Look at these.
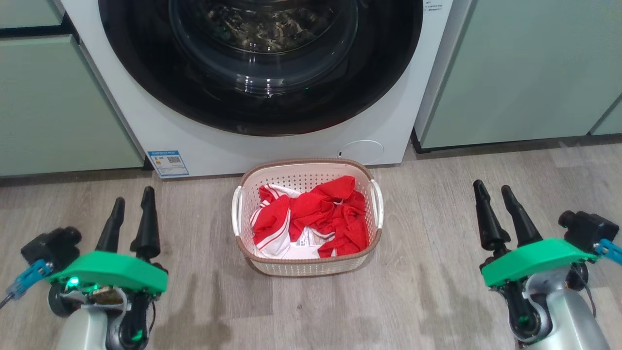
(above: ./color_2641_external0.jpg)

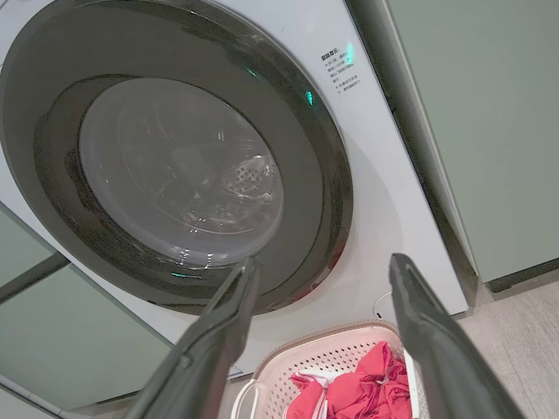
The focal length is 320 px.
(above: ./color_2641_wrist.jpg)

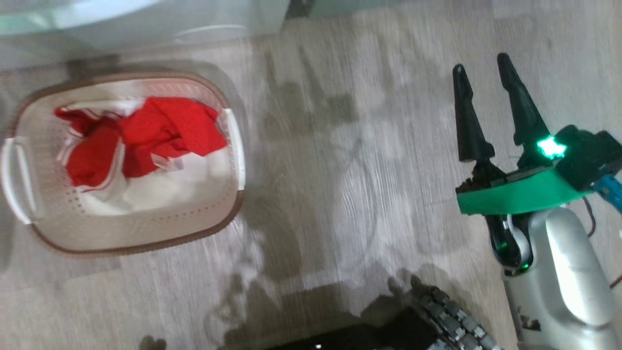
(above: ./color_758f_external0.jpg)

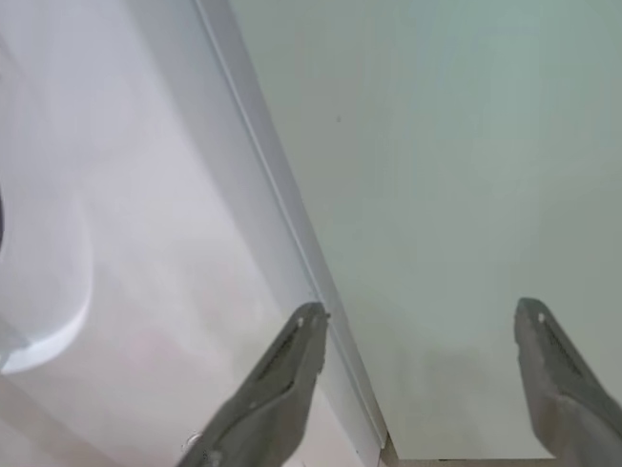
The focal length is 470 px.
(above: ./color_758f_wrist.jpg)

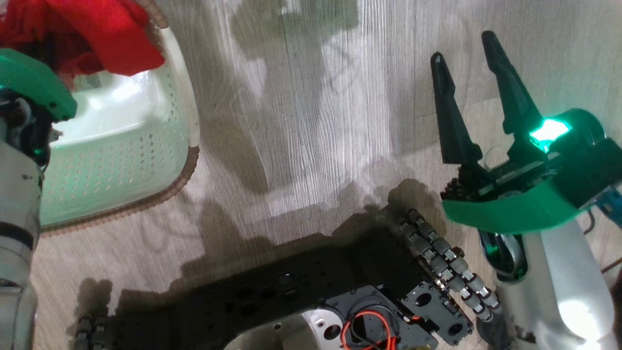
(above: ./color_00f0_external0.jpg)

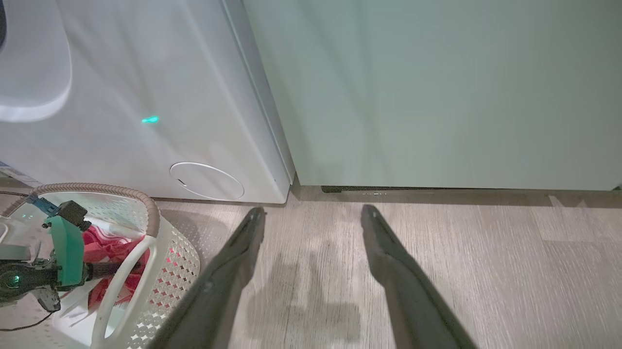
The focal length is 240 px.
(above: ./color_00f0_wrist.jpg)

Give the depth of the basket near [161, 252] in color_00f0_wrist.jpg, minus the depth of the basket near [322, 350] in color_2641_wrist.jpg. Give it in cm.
-30.1 centimetres.
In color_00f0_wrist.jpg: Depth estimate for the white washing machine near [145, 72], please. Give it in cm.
Around 20.4 centimetres.
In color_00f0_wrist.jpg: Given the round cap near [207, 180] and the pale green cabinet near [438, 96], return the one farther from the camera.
The round cap.
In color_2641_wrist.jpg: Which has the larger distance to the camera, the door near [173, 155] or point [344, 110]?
The door near [173, 155].
